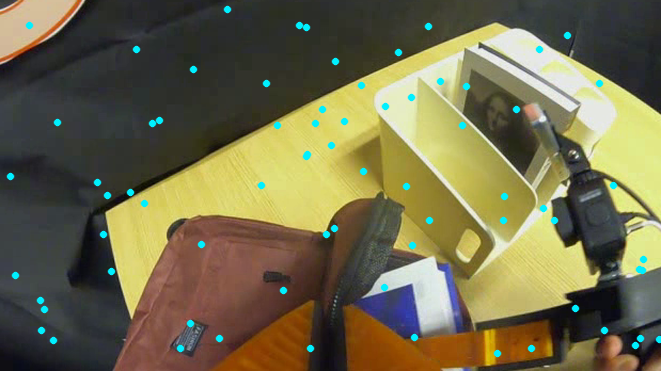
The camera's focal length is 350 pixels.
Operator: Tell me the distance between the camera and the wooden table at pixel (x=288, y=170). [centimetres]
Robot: I'd say 60.2 centimeters.
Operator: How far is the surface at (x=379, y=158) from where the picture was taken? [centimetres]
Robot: It's 59.1 centimeters away.
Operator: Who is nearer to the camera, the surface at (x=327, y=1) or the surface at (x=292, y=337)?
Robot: I'd say the surface at (x=292, y=337).
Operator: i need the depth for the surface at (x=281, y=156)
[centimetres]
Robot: 62.3 centimeters.
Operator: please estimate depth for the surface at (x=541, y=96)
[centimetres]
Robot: About 31.2 centimeters from the camera.
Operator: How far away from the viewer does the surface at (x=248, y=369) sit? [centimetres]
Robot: Estimated at 8.7 centimeters.
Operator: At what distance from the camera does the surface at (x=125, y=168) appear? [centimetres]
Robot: 52.1 centimeters from the camera.
